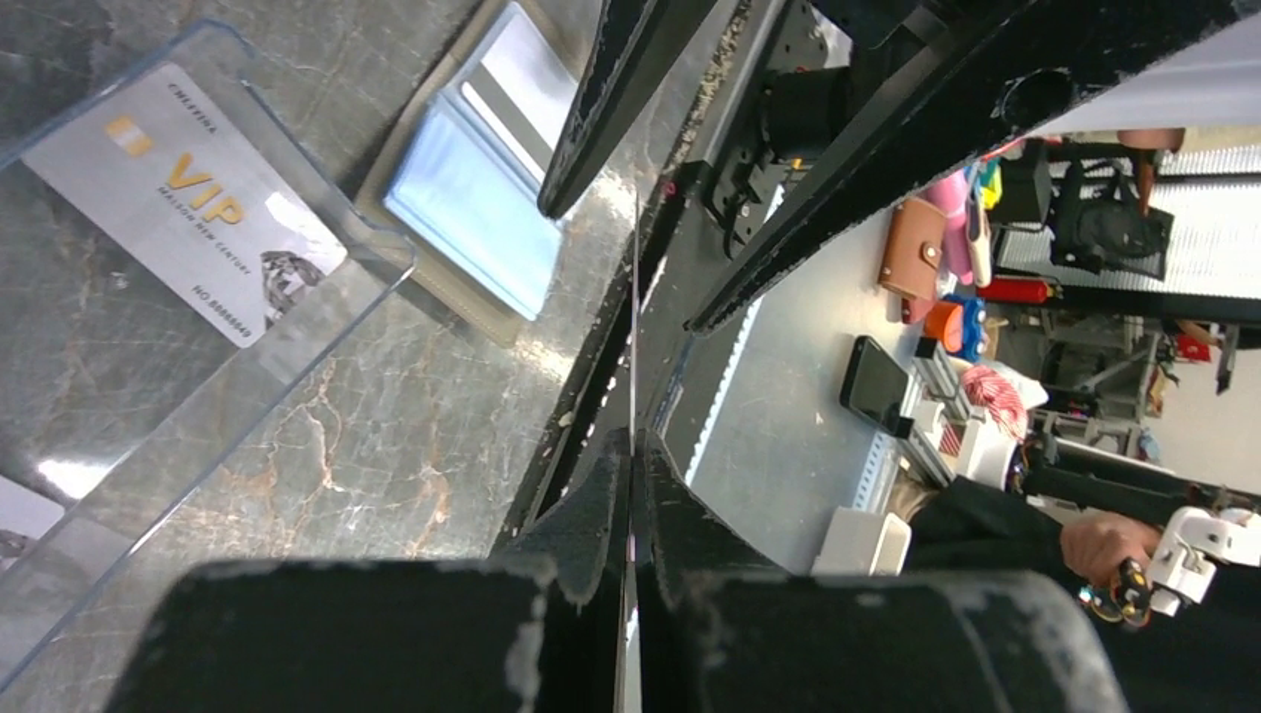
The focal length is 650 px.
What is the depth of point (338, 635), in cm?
3.1
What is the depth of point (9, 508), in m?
0.211
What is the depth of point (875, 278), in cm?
70.5
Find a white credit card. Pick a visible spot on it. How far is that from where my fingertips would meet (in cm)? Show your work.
Where the fingertips would meet: at (632, 439), depth ≈ 14.9 cm
White credit card: at (155, 167), depth ≈ 22.5 cm
Forward = object depth - fingertip depth = 22.5 - 14.9 = 7.6 cm
Right of the fingertips ≈ -17.0 cm
Down from the fingertips ≈ -8.6 cm
Straight-line distance = sqrt(forward^2 + right^2 + down^2) = sqrt(7.6^2 + (-17.0)^2 + (-8.6)^2) = 20.5 cm
